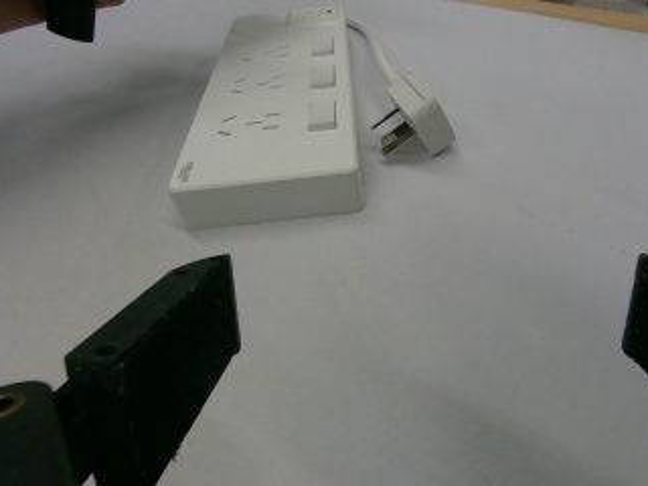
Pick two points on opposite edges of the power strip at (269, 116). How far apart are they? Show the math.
True size ≈ 8.4 cm
Edge pixels: (192, 124), (354, 108)
Size in the image = √((354 − 192)² + (124 − 108)²) = 163 px
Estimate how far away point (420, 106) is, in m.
0.21
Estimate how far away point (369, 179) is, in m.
0.23
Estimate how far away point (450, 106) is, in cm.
27.0
